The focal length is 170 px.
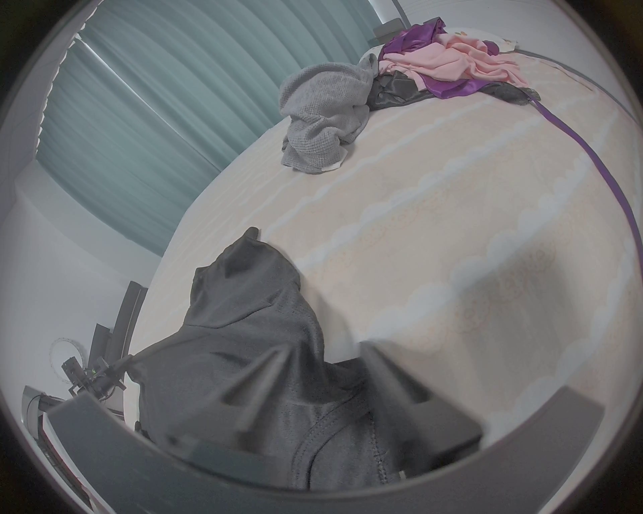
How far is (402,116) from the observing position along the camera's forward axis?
7.56 inches

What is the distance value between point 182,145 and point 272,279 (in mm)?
1706

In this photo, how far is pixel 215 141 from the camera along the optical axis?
1111 mm

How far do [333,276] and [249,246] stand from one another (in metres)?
0.128

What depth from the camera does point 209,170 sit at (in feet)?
4.206

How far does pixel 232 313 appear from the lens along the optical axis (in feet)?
0.599

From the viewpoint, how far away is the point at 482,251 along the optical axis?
0.079 m

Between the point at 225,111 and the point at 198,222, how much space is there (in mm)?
1065

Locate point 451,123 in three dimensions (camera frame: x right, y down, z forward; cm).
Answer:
(14.9, -15.3, 13.7)

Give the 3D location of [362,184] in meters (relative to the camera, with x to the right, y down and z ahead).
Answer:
(0.040, -0.071, 0.160)

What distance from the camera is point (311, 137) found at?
17.7 centimetres

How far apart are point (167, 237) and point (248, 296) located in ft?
8.122

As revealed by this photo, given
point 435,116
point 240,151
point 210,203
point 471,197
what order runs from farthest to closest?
point 240,151 > point 210,203 > point 435,116 > point 471,197

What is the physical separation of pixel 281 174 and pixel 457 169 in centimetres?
27.1

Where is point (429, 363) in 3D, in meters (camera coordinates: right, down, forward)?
(0.054, 0.053, 0.070)

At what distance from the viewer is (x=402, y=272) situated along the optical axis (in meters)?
0.101

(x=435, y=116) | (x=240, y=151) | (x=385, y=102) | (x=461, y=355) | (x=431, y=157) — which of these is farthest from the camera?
(x=240, y=151)

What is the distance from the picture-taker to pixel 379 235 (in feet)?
0.404

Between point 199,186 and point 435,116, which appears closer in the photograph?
point 435,116

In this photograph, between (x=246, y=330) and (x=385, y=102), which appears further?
(x=385, y=102)

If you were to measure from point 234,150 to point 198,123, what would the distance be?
374 millimetres

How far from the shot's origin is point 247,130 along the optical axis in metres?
1.104
